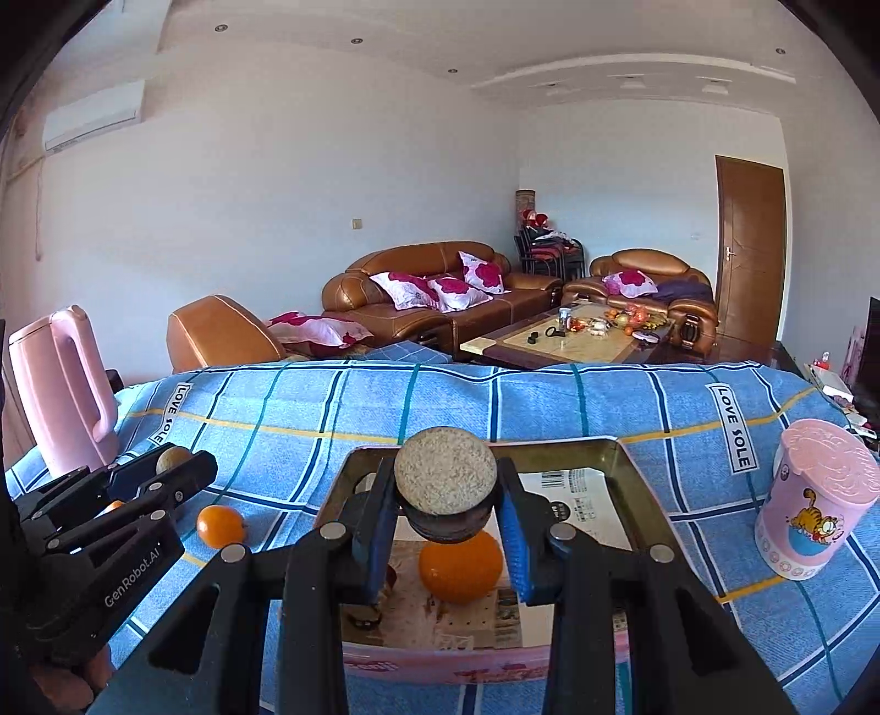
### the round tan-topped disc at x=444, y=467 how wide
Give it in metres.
0.032 m

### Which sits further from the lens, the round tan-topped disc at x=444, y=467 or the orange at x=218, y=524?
the orange

